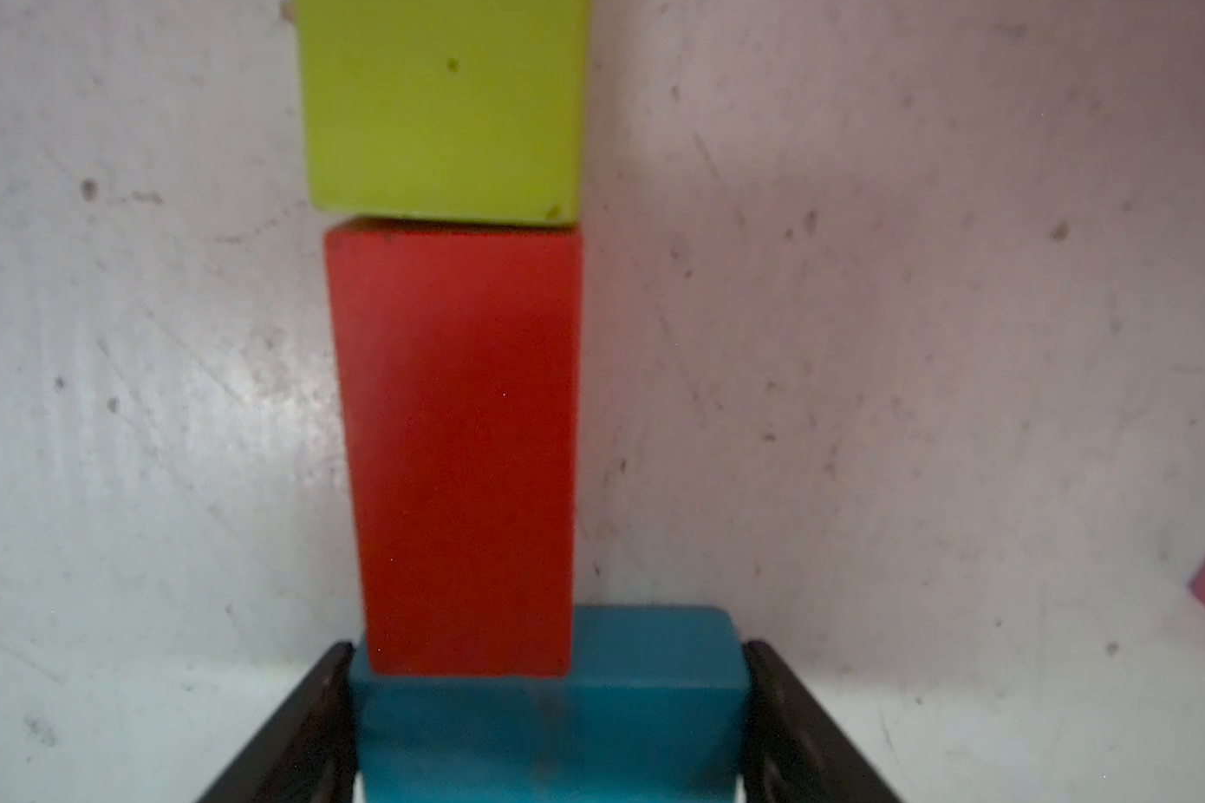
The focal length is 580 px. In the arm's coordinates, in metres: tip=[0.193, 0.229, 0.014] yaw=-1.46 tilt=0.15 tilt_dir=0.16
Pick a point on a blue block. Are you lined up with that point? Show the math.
Blue block: at (544, 760)
Where the gripper would land: (564, 674)
Gap right in the picture ~ -0.003 m
Gap up in the picture ~ -0.007 m
Picture right, in the arm's axes = (cos(yaw), sin(yaw)) = (cos(-1.46), sin(-1.46)) = (0.111, -0.994)
Picture up, in the arm's axes = (-sin(yaw), cos(yaw)) = (0.994, 0.111)
Move = gap right * picture right + gap up * picture up = -0.003 * (0.111, -0.994) + (-0.007) * (0.994, 0.111) = (-0.007, 0.002) m
Target = tip + move = (0.193, 0.229) + (-0.007, 0.002) = (0.186, 0.231) m
Length of the move = sqrt((-0.007)**2 + 0.002**2) = 0.007 m
Lined up (within 0.02 m)? 0.007 < 0.02, so yes
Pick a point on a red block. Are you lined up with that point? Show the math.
Red block: at (465, 443)
Where the gripper would land: (564, 674)
Gap right in the picture ~ -0.013 m
Gap up in the picture ~ 0.042 m
Picture right, in the arm's axes = (cos(yaw), sin(yaw)) = (cos(-1.46), sin(-1.46)) = (0.111, -0.994)
Picture up, in the arm's axes = (-sin(yaw), cos(yaw)) = (0.994, 0.111)
Move = gap right * picture right + gap up * picture up = -0.013 * (0.111, -0.994) + 0.042 * (0.994, 0.111) = (0.040, 0.018) m
Target = tip + move = (0.193, 0.229) + (0.040, 0.018) = (0.233, 0.247) m
Length of the move = sqrt(0.040**2 + 0.018**2) = 0.044 m
Lined up (within 0.02 m)? 0.044 >= 0.02, so no
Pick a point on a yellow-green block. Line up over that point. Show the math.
Yellow-green block: at (443, 20)
Where the gripper would land: (564, 674)
Gap right in the picture ~ -0.013 m
Gap up in the picture ~ 0.088 m
Picture right, in the arm's axes = (cos(yaw), sin(yaw)) = (cos(-1.46), sin(-1.46)) = (0.111, -0.994)
Picture up, in the arm's axes = (-sin(yaw), cos(yaw)) = (0.994, 0.111)
Move = gap right * picture right + gap up * picture up = -0.013 * (0.111, -0.994) + 0.088 * (0.994, 0.111) = (0.086, 0.023) m
Target = tip + move = (0.193, 0.229) + (0.086, 0.023) = (0.279, 0.252) m
Length of the move = sqrt(0.086**2 + 0.023**2) = 0.089 m
Lined up already (within 0.02 m)? 0.089 >= 0.02, so no
